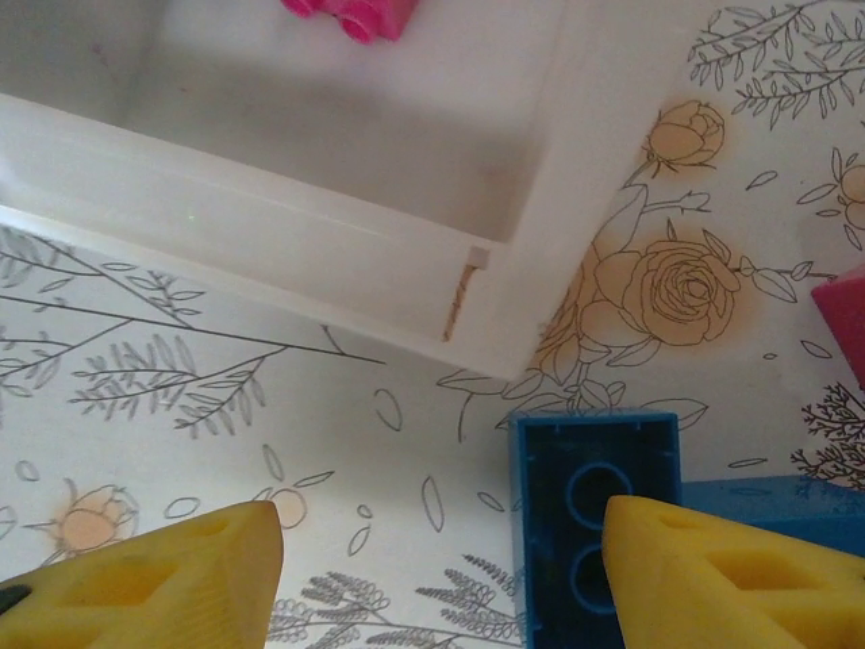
Estimate how much forward motion is left before the fingertips come level with the blue lego at (572, 463). -> 1.3cm
How should I move, left or right, to get my gripper in line with the blue lego at (572, 463)? -> right
Side of the pink brick at (839, 298) with respect to the end effector: left or right? -> right
How far ahead along the tool axis is the pink brick at (839, 298) from the TCP? -> 4.1cm
